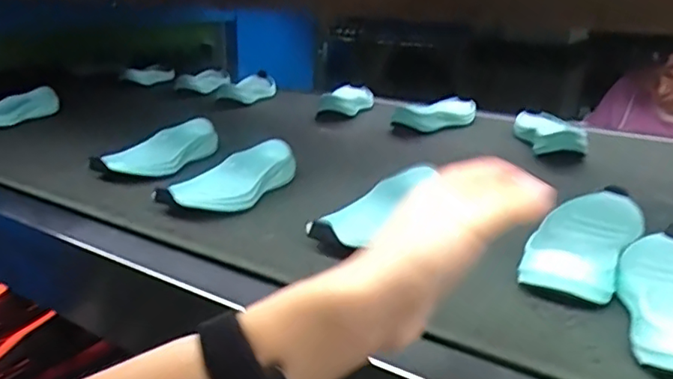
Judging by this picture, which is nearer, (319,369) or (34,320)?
(319,369)

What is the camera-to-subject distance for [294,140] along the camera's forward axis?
2.822ft

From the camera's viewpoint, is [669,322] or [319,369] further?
[669,322]

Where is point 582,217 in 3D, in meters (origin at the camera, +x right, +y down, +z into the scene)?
(0.233, 0.027, 0.556)

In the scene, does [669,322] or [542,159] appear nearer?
[669,322]

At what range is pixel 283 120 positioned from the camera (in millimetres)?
980

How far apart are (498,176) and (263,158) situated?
405 mm

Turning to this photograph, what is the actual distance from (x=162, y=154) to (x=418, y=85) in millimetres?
1602

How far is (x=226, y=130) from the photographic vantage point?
858 mm

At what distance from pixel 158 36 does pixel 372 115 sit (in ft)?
1.418

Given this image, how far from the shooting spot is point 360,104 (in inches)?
41.22

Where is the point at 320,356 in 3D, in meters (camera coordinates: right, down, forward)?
(-0.007, 0.074, 0.258)

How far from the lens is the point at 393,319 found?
10.68 inches

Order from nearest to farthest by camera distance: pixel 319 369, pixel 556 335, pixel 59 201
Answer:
pixel 319 369
pixel 556 335
pixel 59 201

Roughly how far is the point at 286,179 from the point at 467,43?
65.72 inches

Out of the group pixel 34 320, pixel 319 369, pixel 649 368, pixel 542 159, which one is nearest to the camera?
pixel 319 369

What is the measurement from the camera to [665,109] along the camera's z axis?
4.300 ft

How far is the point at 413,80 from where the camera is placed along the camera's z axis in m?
2.174

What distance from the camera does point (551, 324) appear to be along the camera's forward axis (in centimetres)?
42.4

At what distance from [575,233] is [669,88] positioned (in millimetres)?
930

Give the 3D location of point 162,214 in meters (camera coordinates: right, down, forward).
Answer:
(-0.178, 0.026, 0.600)

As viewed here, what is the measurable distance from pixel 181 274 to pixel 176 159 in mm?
247

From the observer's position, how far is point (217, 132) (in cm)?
82.4
